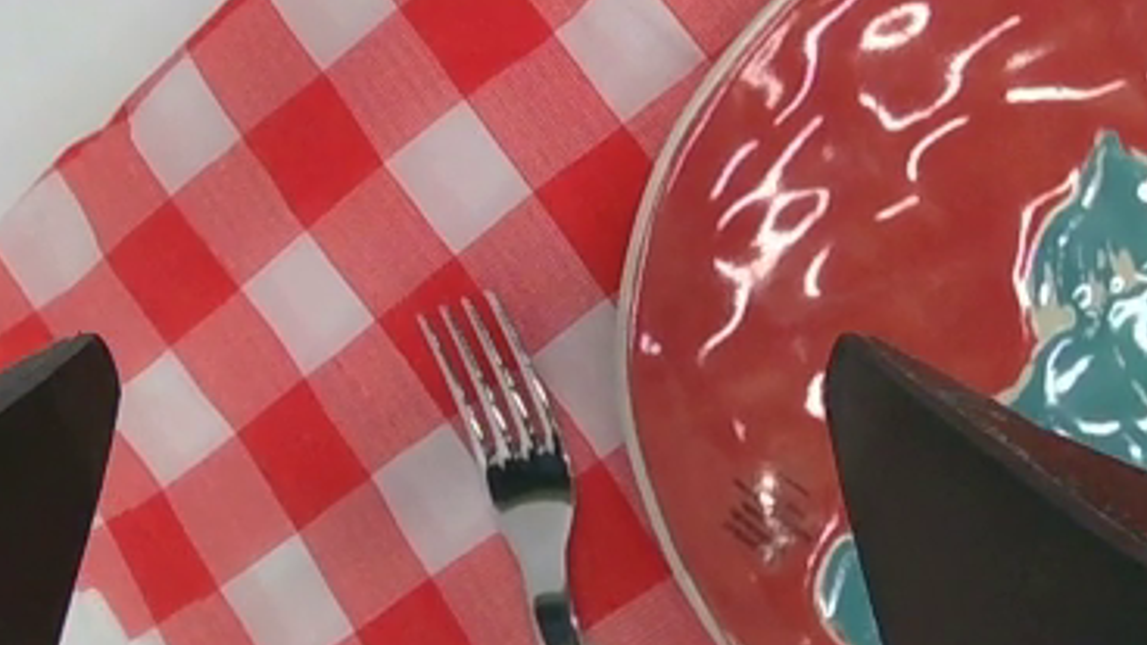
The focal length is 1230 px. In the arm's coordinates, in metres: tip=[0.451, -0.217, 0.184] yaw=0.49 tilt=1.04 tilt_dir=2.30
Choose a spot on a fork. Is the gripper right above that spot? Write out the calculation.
Fork: at (509, 409)
Where the gripper would land: (717, 361)
Gap right in the image ≈ -0.056 m
Gap up in the image ≈ -0.012 m
Image right, in the arm's axes = (cos(yaw), sin(yaw)) = (cos(0.49), sin(0.49)) = (0.882, 0.471)
Image up, in the arm's axes = (-sin(yaw), cos(yaw)) = (-0.471, 0.882)
Move = gap right × image right + gap up × image up = -0.056 × (0.882, 0.471) + (-0.012) × (-0.471, 0.882) = (-0.044, -0.037) m
Target = tip + move = (0.451, -0.217) + (-0.044, -0.037) = (0.407, -0.254) m
Distance to move = √((-0.044)² + (-0.037)²) = 0.057 m
Lined up (within 0.02 m)? 0.057 ≥ 0.02, so no
